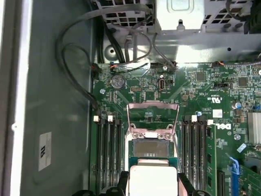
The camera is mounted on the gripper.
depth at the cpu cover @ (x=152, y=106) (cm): 23
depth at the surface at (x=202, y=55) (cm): 25
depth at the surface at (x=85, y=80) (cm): 23
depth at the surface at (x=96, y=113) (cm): 23
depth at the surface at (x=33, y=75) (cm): 12
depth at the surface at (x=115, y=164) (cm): 24
